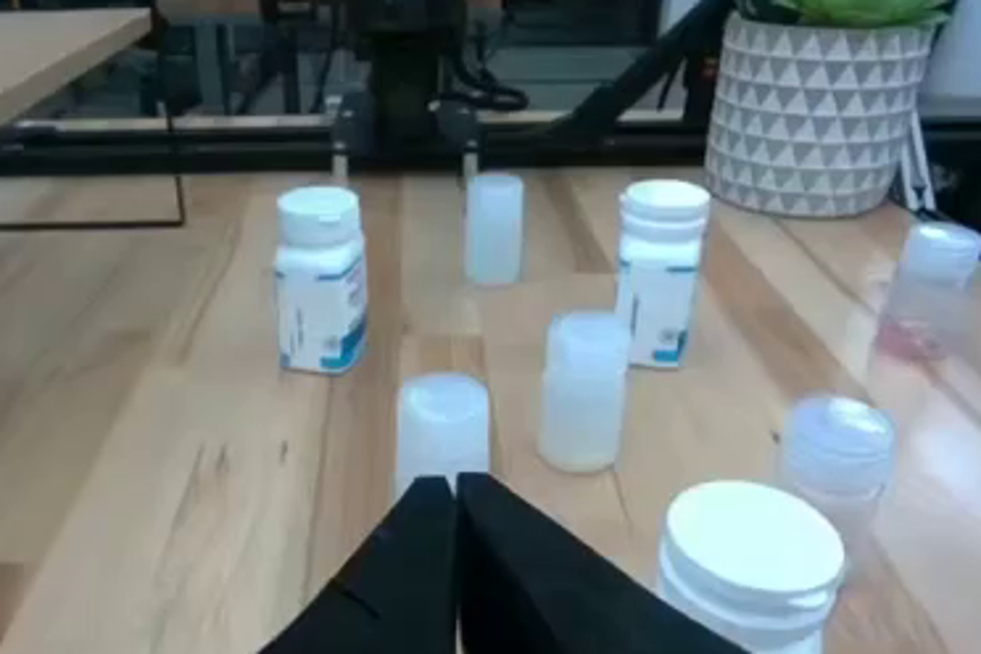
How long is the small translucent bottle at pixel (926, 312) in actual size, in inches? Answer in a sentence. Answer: In real life, the small translucent bottle at pixel (926, 312) is about 2.6 inches long.
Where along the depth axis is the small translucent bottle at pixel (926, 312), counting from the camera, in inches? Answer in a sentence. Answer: The small translucent bottle at pixel (926, 312) appears at a camera distance of 16.4 inches.
